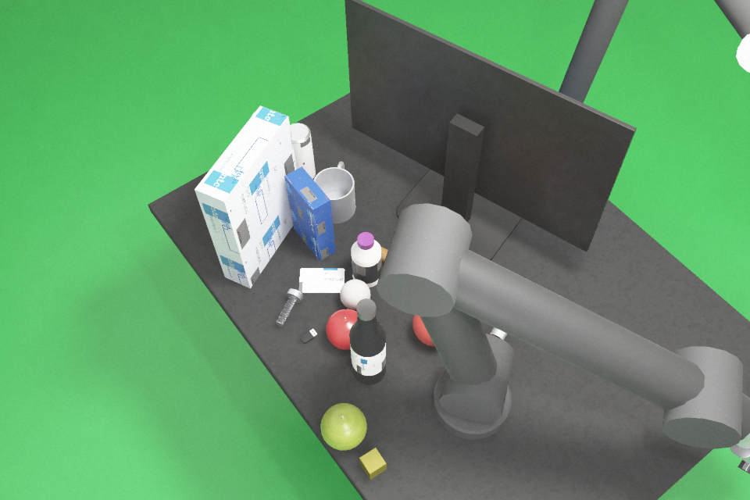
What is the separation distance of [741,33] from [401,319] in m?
0.726

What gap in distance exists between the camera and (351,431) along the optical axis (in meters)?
1.244

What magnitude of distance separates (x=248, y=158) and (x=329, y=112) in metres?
0.469

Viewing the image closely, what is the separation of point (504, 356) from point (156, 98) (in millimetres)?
1912

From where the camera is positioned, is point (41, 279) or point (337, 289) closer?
point (337, 289)

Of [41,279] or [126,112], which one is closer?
[41,279]

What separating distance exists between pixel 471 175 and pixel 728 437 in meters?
0.603

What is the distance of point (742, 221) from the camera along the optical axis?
7.818 feet

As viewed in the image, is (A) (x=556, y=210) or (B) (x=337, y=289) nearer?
(A) (x=556, y=210)

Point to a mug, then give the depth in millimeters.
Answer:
(337, 188), 1576 millimeters

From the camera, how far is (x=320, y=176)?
1523 mm

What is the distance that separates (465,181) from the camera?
141.2cm

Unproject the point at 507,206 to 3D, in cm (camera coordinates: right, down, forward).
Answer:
(24.7, -8.1, 143.5)

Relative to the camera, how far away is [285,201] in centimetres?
146.3

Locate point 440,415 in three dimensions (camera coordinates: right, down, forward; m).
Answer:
(0.110, 0.278, 1.291)

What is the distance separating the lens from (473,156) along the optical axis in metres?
1.345

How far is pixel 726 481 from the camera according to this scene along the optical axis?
1.949 metres

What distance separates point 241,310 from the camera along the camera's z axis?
1441 mm

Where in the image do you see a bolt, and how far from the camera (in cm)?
[289,305], 142.0 cm
